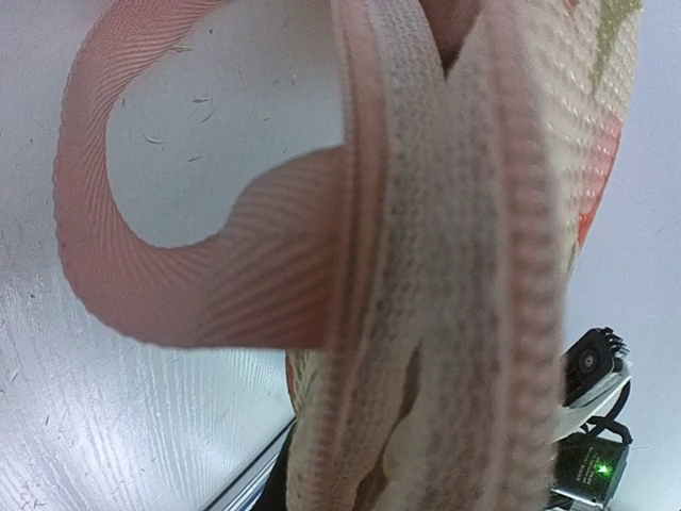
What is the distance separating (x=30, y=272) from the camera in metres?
0.07

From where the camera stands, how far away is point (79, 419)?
97 mm

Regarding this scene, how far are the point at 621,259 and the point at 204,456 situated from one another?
0.63m

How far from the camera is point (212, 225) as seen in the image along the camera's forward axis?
0.13 m

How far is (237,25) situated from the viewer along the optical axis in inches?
3.60

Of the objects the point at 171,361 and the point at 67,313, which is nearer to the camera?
the point at 67,313

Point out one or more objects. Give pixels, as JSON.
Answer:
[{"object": "zip tape", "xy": [446, 266]}]

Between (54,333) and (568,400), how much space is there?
0.26 metres

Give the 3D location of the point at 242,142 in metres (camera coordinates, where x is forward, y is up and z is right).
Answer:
(0.120, 0.037, -0.031)

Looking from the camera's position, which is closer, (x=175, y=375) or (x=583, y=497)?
(x=175, y=375)

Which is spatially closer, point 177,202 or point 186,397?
point 177,202

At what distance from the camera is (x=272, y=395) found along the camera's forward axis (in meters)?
0.28

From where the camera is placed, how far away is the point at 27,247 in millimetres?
64

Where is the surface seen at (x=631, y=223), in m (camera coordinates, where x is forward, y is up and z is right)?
(0.442, 0.043, 0.478)

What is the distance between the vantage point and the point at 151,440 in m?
0.14

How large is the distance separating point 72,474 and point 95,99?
13.5cm

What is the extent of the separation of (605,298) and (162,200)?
654mm

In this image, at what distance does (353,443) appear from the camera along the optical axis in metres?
0.06
